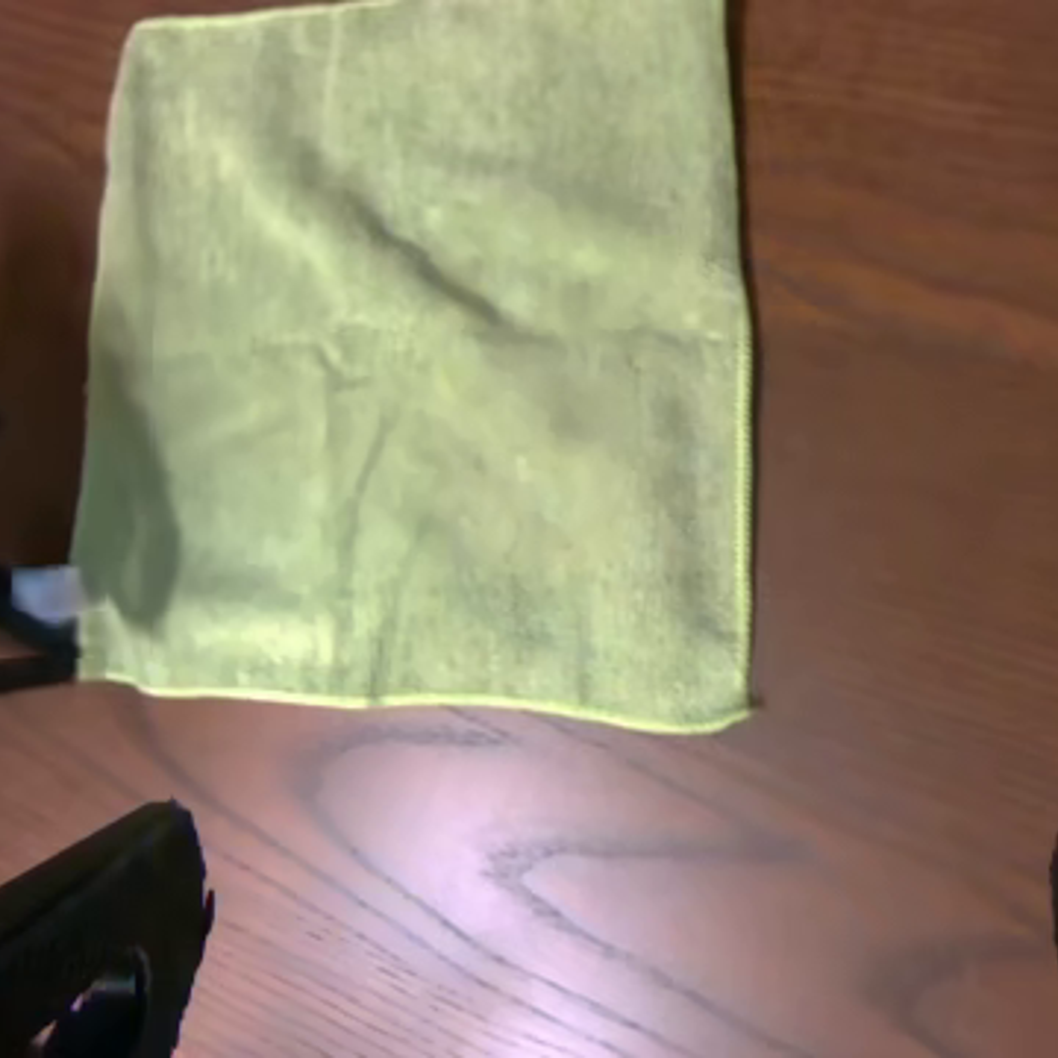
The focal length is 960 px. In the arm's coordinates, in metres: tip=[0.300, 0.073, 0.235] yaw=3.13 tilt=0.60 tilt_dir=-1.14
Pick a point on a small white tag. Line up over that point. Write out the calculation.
Small white tag: pixel (45, 589)
Spot straight below the gripper: (819, 699)
Gap right in the picture ≈ -0.321 m
Gap up in the picture ≈ 0.039 m
Picture right, in the arm's axes = (cos(yaw), sin(yaw)) = (cos(3.13), sin(3.13)) = (-1.000, 0.012)
Picture up, in the arm's axes = (-sin(yaw), cos(yaw)) = (-0.012, -1.000)
Move = gap right * picture right + gap up * picture up = -0.321 * (-1.000, 0.012) + 0.039 * (-0.012, -1.000) = (0.321, -0.043) m
New position = tip + move = (0.300, 0.073) + (0.321, -0.043) = (0.621, 0.030) m
Length of the move = sqrt(0.321^2 + (-0.043)^2) = 0.324 m
Already lined up (within 0.02 m)? 0.324 >= 0.02, so no
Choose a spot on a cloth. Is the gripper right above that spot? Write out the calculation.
Cloth: pixel (418, 471)
Spot straight below the gripper: (819, 699)
Gap right in the picture ≈ -0.155 m
Gap up in the picture ≈ 0.085 m
Picture right, in the arm's axes = (cos(yaw), sin(yaw)) = (cos(3.13), sin(3.13)) = (-1.000, 0.012)
Picture up, in the arm's axes = (-sin(yaw), cos(yaw)) = (-0.012, -1.000)
Move = gap right * picture right + gap up * picture up = -0.155 * (-1.000, 0.012) + 0.085 * (-0.012, -1.000) = (0.154, -0.087) m
New position = tip + move = (0.300, 0.073) + (0.154, -0.087) = (0.454, -0.014) m
Length of the move = sqrt(0.154^2 + (-0.087)^2) = 0.177 m
Lined up (within 0.02 m)? 0.177 >= 0.02, so no
